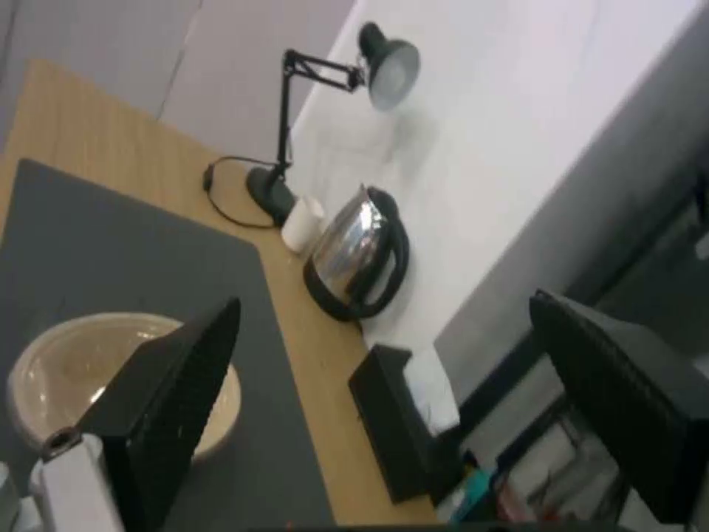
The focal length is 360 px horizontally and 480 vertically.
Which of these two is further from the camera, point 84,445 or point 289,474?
point 289,474

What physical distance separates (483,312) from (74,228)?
2.334ft

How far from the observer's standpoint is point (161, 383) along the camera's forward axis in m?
0.082

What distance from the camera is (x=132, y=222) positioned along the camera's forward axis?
587mm

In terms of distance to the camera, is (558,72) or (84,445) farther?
(558,72)

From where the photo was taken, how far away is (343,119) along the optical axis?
1114mm

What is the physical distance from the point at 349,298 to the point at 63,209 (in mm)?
527

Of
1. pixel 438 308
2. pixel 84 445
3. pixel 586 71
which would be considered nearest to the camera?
pixel 84 445

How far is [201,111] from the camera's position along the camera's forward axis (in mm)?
1244

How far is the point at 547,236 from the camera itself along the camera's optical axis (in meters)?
0.679

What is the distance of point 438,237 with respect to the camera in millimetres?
790

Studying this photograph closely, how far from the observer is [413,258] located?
0.832 meters

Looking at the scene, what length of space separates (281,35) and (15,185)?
0.864 m

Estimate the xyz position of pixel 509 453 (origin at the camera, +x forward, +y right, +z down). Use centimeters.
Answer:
(123.5, 52.2, 48.1)

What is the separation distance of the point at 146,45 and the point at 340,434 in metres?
1.095

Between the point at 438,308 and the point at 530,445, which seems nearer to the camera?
the point at 438,308

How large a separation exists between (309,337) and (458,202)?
1.240ft

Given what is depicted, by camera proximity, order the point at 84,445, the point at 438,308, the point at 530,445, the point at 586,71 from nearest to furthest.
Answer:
the point at 84,445
the point at 586,71
the point at 438,308
the point at 530,445

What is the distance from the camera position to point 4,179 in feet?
1.571

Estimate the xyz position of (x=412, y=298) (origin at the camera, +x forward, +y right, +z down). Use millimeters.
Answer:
(815, 124, 52)

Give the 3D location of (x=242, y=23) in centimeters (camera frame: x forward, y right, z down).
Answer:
(113.5, -36.7, -58.3)

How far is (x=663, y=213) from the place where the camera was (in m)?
0.593

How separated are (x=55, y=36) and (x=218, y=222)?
2.712 ft
